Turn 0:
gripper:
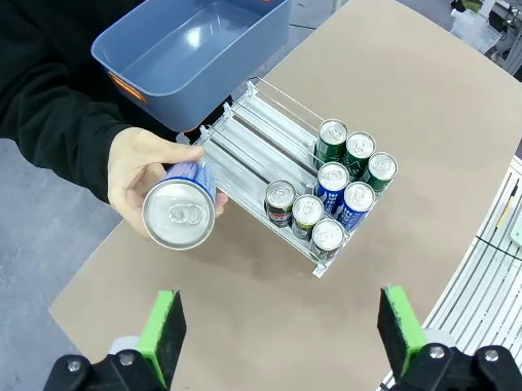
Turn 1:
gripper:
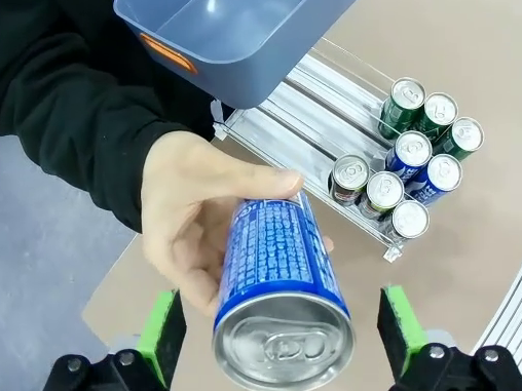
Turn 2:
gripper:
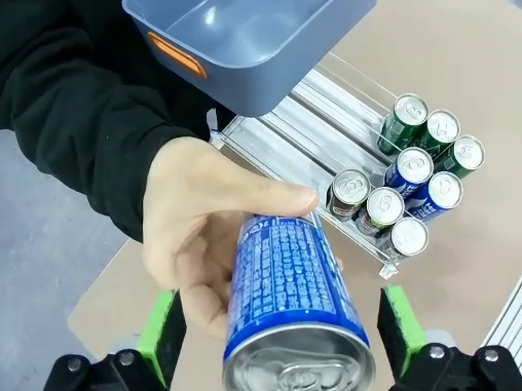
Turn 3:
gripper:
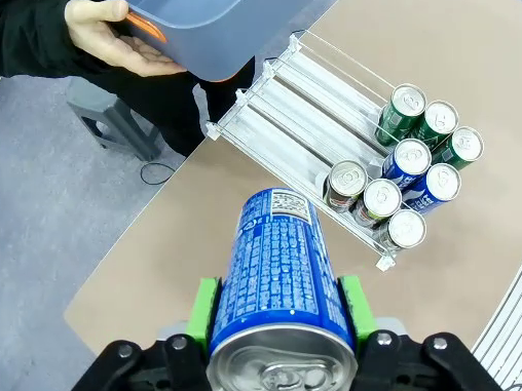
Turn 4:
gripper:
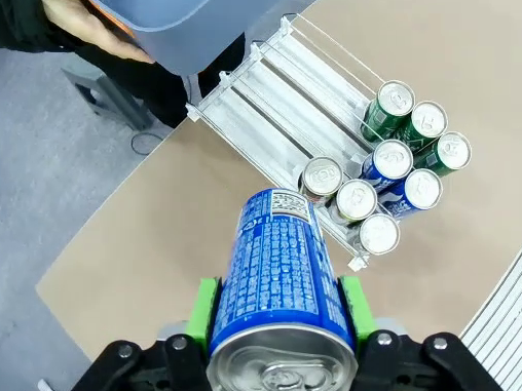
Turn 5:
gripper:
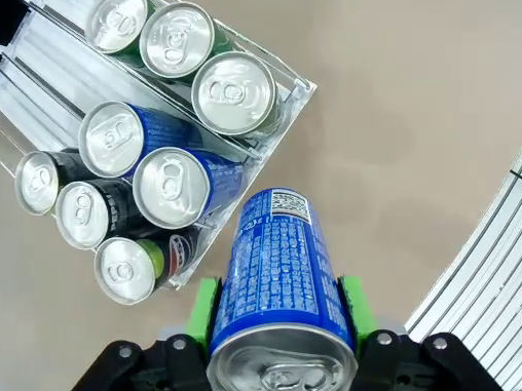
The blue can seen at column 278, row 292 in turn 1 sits 11.9 centimeters from the camera.
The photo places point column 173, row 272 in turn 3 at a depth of 59.6 centimeters.
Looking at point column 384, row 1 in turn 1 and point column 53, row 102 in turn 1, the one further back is point column 384, row 1 in turn 1.
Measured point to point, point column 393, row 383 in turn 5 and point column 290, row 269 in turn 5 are 5.5 centimeters apart.
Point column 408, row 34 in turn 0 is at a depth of 87.5 centimeters.
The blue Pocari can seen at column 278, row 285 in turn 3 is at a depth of 11.7 centimeters.
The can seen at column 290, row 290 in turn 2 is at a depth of 12.0 centimeters.
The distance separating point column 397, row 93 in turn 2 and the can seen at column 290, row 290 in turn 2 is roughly 62.4 centimeters.
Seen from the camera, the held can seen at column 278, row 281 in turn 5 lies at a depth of 12.0 centimeters.
